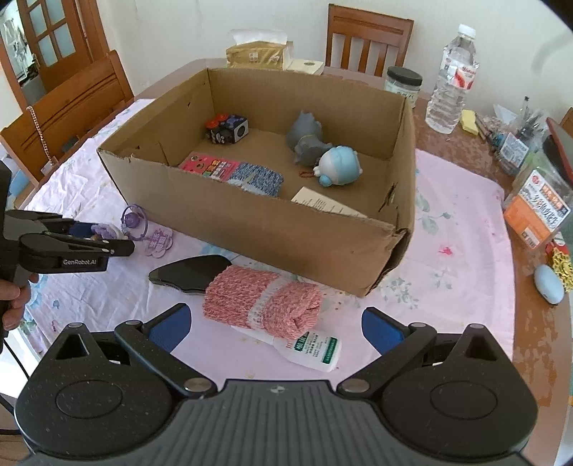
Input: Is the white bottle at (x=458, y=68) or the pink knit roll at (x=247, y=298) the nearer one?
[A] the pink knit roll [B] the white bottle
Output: A
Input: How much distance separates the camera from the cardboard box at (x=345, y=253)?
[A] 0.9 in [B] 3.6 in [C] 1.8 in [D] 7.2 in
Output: D
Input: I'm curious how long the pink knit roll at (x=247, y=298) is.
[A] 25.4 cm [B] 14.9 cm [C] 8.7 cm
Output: C
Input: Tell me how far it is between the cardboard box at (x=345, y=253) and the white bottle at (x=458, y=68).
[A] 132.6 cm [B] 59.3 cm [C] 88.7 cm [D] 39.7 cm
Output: D
